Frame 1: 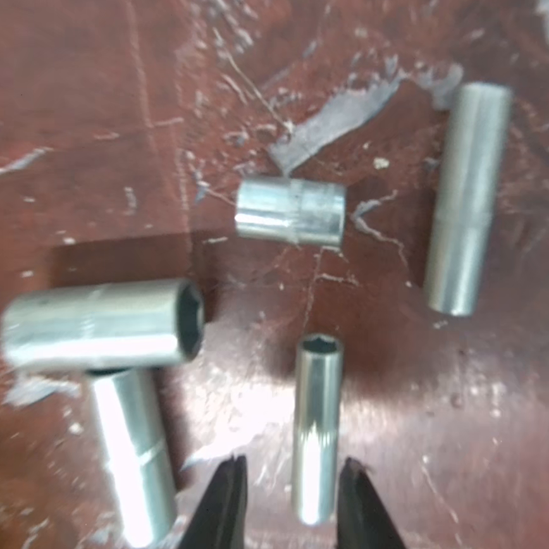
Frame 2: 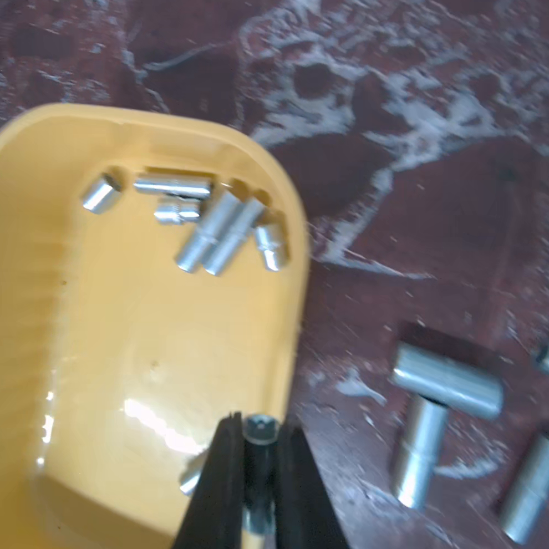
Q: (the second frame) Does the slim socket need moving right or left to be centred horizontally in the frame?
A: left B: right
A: A
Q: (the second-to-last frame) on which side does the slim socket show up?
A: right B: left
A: A
